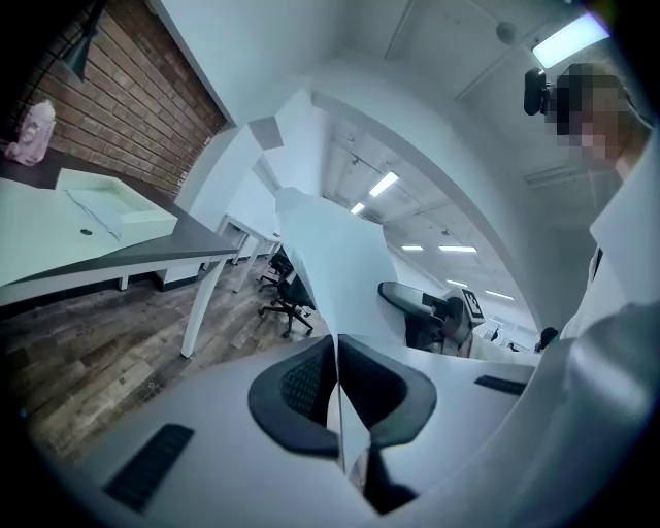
Question: Looking at this photo, what's the depth of the point at (320,124)? Round it.
Answer: About 2.0 metres.

Question: Please give distance of the point at (320,124) from the point at (253,314). Round it.
Answer: About 2.8 metres.

Question: closest to cam between the point at (261,256) and the point at (253,314)?
Answer: The point at (253,314).

Question: Say which is more distant from the camera: the point at (460,307) or the point at (307,128).
Answer: The point at (307,128).

Question: How far is the point at (288,337) from me, looking through this camera? Round it.
Answer: About 1.5 metres.

Question: Quick sanity check: the point at (264,236) more than 3 metres out from the camera?
Answer: No.

